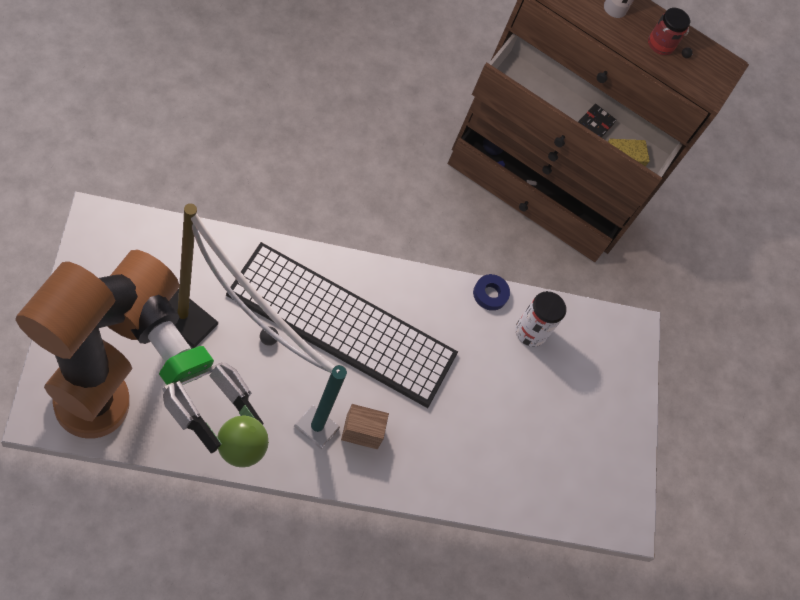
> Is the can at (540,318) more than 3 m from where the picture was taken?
No.
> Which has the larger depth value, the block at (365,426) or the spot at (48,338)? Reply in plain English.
For the block at (365,426) versus the spot at (48,338), the deeper object is the block at (365,426).
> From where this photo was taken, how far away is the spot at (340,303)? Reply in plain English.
Seen from the camera, the spot at (340,303) lies at a depth of 2.18 m.
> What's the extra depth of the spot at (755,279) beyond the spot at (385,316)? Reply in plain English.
From the viewpoint, the spot at (755,279) is farther than the spot at (385,316) by approximately 1.29 m.
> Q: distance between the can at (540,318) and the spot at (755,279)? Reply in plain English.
The actual distance between the can at (540,318) and the spot at (755,279) is close to 1.57 m.
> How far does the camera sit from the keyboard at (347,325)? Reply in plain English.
The image puts the keyboard at (347,325) at a depth of 2.16 m.
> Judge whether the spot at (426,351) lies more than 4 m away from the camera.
No.
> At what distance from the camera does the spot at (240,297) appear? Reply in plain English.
The distance between the lens and the spot at (240,297) is 2.15 m.
